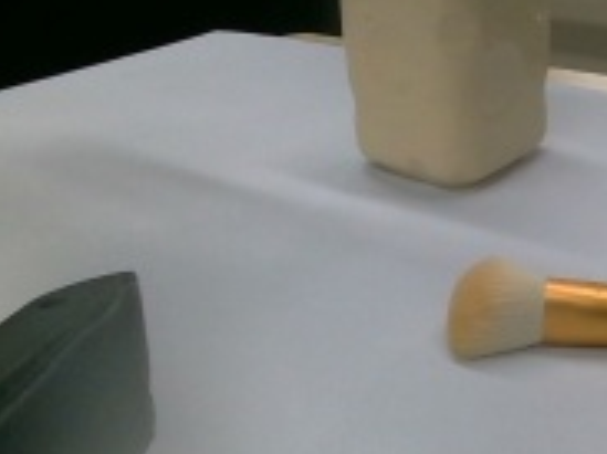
The distance separating the surface at <446, 270> and the surface at <257, 289> is roughly 7 centimetres.
The surface at <575, 24> appears at a camera distance of 152 centimetres.
Measured in 3D, the distance from the surface at <167, 61> to the surface at <87, 346> is 60 centimetres.
In camera coordinates, the surface at <389, 127> has a depth of 35 centimetres.
From the look of it, the surface at <167, 61> is 65 centimetres from the camera.
The distance of the surface at <575, 24> from the surface at <389, 127> is about 135 centimetres.
Checking the surface at <87, 346> against the surface at <257, 289>, the farther from the camera turns out to be the surface at <257, 289>.
Measured from the camera, the surface at <386, 34> is 33 centimetres away.
